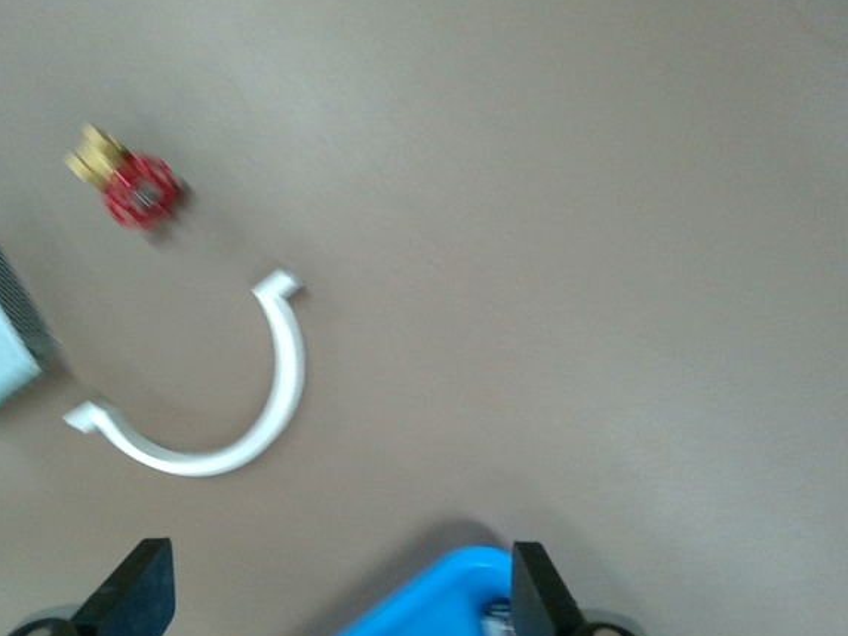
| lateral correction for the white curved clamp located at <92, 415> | left |
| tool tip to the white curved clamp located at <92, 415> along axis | 251 millimetres |
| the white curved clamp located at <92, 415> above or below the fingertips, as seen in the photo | above |
